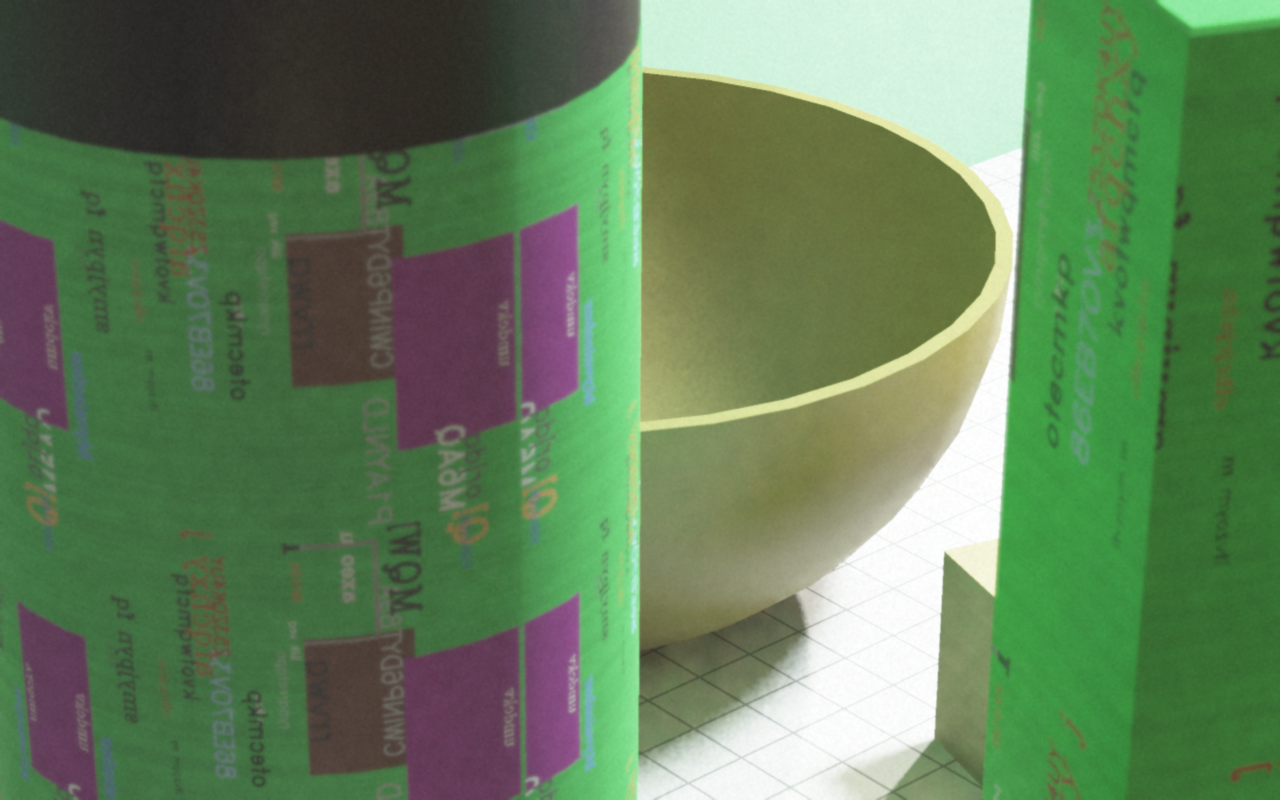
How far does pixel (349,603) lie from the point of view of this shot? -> I'd estimate 407 millimetres.
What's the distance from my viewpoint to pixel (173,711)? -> It's 416 millimetres away.
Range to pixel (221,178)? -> 382 millimetres or so.
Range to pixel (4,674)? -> 436 millimetres, roughly.
